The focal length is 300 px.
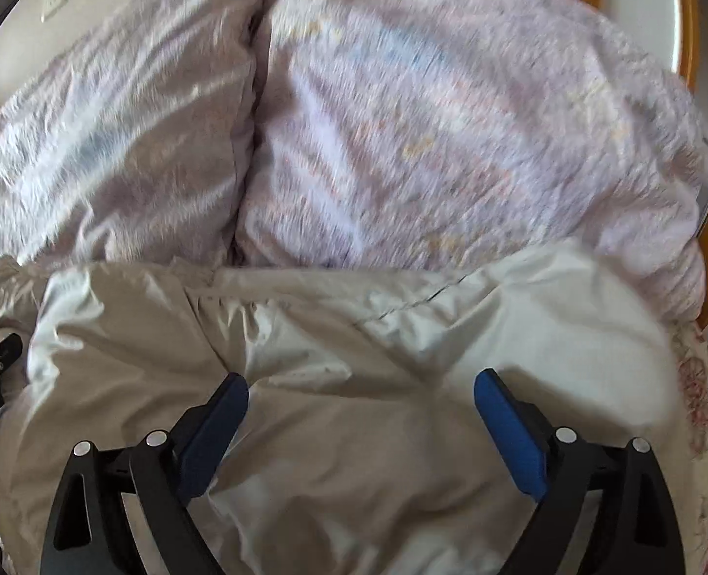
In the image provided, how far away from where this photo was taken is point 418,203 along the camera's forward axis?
0.170 metres

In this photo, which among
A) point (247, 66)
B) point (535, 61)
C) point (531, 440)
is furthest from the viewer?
point (247, 66)

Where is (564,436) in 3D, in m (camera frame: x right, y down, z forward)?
(0.059, 0.042, 0.062)

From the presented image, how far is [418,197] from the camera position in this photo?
0.555 ft

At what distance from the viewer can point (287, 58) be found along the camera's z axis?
159mm

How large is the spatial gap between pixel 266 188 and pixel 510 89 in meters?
0.170

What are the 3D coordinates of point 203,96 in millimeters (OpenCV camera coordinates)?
(-103, -129, 154)

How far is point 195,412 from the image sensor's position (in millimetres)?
79

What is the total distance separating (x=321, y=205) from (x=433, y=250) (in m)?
0.075

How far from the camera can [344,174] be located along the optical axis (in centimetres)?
17.2

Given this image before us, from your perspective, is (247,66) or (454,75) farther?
(247,66)

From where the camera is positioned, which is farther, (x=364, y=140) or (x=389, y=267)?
(x=389, y=267)

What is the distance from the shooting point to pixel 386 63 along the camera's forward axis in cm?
14.2

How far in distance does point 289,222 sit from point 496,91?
0.508ft

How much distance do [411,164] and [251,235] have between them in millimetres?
117

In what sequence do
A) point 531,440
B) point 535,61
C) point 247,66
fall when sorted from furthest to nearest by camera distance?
point 247,66
point 535,61
point 531,440

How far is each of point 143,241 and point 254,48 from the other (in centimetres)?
15.7

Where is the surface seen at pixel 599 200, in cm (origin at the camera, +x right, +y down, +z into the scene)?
(15.7, -5.7, 14.0)

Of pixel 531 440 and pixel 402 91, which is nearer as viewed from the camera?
pixel 531 440

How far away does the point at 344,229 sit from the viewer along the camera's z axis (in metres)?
0.185

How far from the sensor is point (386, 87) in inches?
5.88

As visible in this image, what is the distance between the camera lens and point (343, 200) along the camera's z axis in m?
0.178

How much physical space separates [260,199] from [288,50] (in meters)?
0.111
